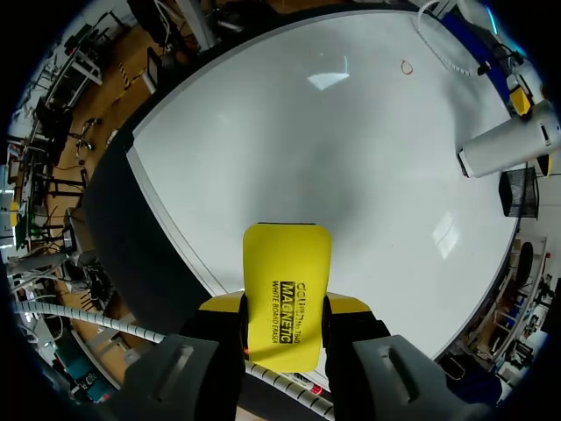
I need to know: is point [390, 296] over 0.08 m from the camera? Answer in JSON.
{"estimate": true}
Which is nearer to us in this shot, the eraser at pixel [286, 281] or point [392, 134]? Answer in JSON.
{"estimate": "eraser at pixel [286, 281]"}
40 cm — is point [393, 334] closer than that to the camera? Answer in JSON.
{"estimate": true}
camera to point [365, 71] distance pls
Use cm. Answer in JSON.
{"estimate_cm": 16.2}
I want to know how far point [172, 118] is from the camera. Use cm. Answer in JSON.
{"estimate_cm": 16.7}
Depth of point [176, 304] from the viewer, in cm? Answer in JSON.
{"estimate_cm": 17.1}
